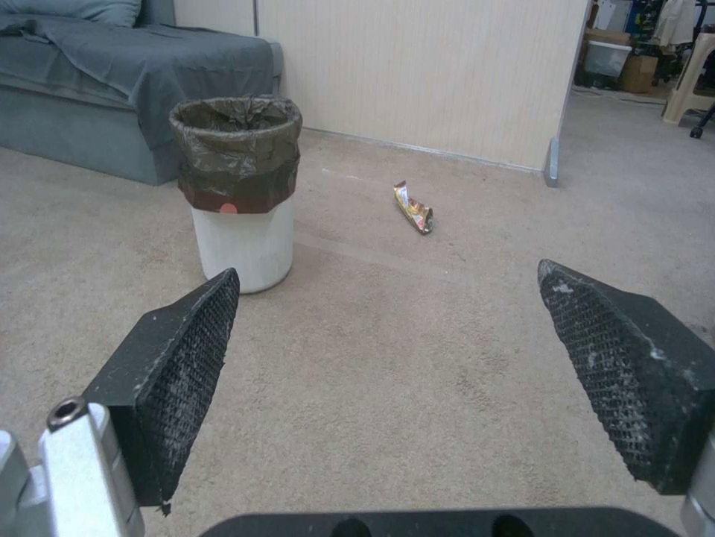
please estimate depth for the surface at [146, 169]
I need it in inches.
Around 44.3 in.
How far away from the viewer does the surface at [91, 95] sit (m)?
Around 1.054 m.
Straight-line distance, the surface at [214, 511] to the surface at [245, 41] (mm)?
Around 1394 mm.
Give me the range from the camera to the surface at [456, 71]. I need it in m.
Around 1.464 m.
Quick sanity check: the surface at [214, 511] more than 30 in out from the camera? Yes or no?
No.
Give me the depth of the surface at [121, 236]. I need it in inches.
Around 35.1 in.
